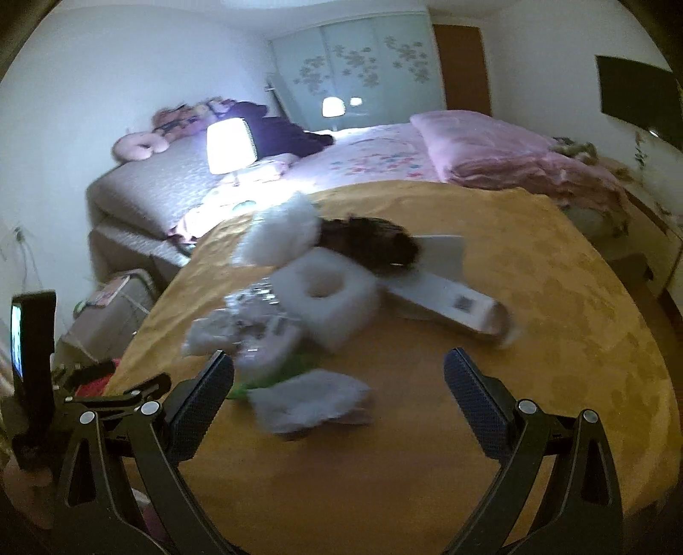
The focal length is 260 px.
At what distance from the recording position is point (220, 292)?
28.5cm

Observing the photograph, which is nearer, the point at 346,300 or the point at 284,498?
the point at 284,498

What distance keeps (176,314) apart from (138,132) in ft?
4.98

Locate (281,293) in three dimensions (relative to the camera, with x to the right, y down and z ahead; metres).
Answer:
(-0.046, 0.010, 0.206)

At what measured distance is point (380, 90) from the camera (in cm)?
281.3

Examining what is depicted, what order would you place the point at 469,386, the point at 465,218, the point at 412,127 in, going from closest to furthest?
the point at 469,386, the point at 465,218, the point at 412,127

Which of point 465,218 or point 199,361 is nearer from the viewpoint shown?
point 199,361

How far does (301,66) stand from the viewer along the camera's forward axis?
269.7 cm

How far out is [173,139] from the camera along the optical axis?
3.803ft

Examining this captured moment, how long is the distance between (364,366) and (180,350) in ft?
0.60

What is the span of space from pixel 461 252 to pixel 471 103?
13.302 ft

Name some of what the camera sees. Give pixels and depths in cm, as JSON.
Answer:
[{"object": "flat white box", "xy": [453, 302], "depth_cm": 17.5}, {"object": "white foam block", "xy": [328, 295], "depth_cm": 19.2}]

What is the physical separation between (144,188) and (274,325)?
116.4 centimetres

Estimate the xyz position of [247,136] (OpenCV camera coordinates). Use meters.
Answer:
(-0.321, -0.502, 0.776)

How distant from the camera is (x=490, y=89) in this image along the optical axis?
9.069 ft

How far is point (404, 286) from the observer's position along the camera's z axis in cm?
19.6

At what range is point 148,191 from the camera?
881mm

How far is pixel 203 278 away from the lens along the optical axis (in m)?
0.31
